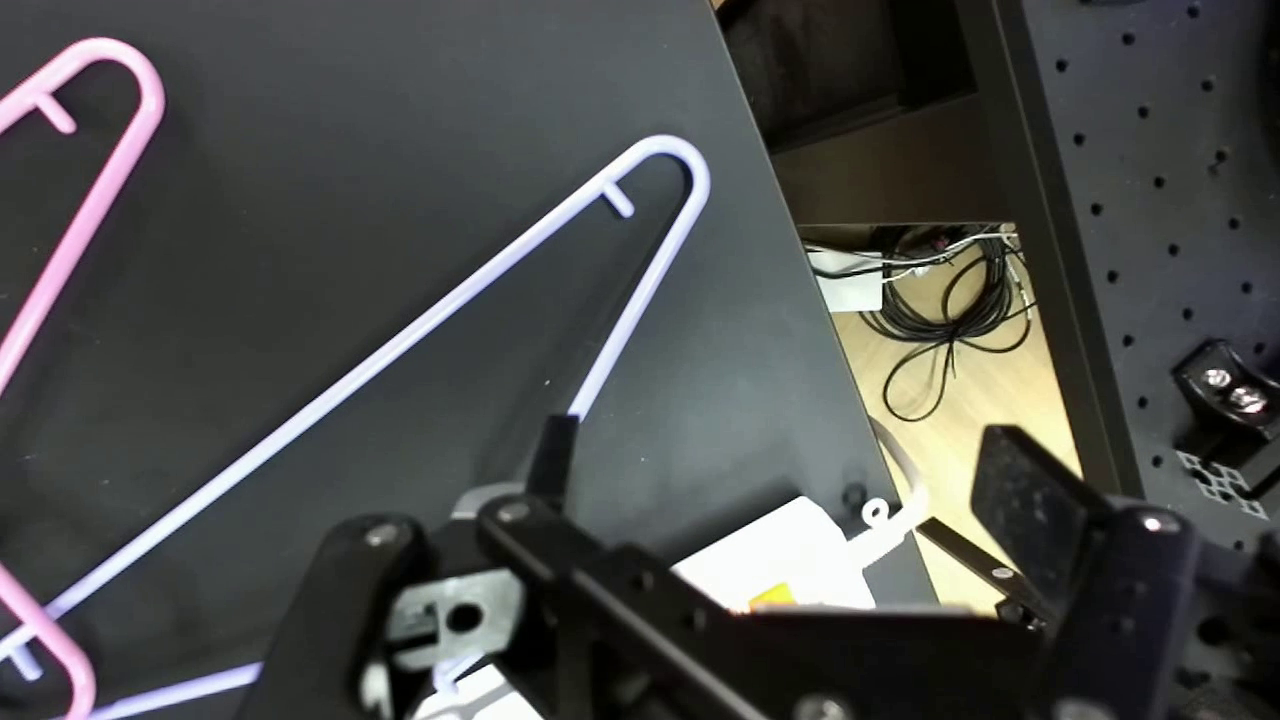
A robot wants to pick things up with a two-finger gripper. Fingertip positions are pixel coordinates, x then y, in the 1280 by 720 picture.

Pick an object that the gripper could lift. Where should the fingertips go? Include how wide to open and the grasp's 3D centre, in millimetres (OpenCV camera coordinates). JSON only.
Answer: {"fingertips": [[616, 264], [679, 294]], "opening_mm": 30, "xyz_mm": [2, -36, 310]}

